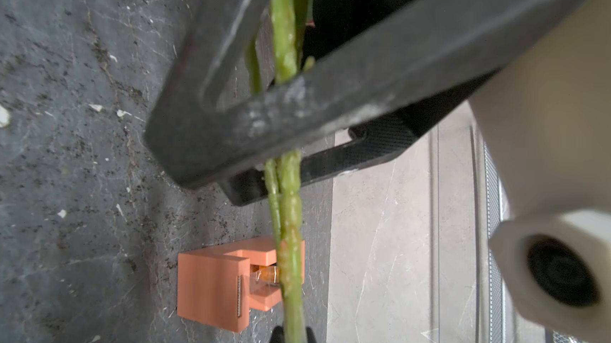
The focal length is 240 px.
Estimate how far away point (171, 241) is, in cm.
16.9
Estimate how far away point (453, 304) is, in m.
0.476
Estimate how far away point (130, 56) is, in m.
0.143
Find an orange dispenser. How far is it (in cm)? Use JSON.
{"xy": [221, 286], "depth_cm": 15.1}
